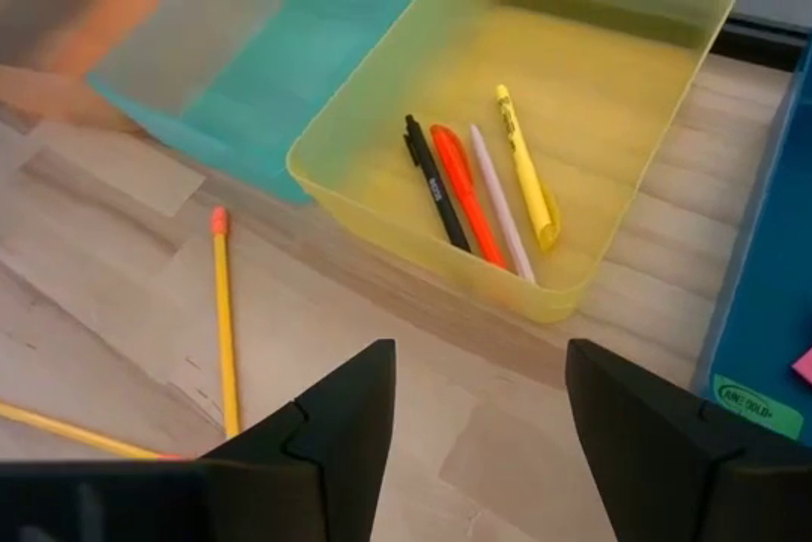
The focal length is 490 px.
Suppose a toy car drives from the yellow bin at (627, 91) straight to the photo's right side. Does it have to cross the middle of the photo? No.
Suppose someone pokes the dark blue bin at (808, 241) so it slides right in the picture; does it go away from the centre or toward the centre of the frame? Away from the centre.
